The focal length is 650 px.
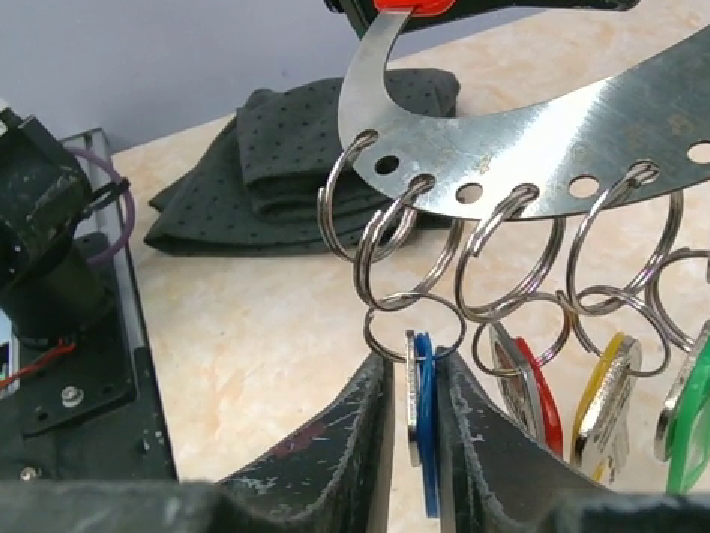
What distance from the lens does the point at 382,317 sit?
17.69 inches

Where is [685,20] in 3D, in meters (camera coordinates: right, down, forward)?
(0.375, -0.281, 0.698)

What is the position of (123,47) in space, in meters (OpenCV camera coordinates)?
(-0.235, -0.225, 0.699)

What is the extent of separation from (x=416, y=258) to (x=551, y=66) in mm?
319

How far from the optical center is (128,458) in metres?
0.404

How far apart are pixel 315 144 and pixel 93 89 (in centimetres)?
30.5

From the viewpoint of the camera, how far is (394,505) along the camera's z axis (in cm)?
34.6

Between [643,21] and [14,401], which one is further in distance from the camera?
[643,21]

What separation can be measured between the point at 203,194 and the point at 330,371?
221mm

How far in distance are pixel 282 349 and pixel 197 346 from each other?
0.064 metres

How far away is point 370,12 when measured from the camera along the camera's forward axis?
0.178m

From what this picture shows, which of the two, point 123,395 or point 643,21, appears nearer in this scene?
point 123,395

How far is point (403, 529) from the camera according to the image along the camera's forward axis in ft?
1.097

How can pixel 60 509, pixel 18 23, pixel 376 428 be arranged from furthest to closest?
pixel 18 23 > pixel 376 428 > pixel 60 509

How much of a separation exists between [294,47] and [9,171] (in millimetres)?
420

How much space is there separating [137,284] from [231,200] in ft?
0.327

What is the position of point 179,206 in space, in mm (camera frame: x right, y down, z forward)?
(-143, -50, 560)

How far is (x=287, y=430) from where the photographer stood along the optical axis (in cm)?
39.8

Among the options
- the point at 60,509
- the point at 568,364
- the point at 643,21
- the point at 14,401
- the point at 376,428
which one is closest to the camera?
the point at 60,509

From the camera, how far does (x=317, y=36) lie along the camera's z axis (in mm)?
755

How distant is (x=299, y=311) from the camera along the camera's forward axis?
0.472m

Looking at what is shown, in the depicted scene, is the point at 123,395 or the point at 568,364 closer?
the point at 568,364

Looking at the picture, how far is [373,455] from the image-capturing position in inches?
3.67
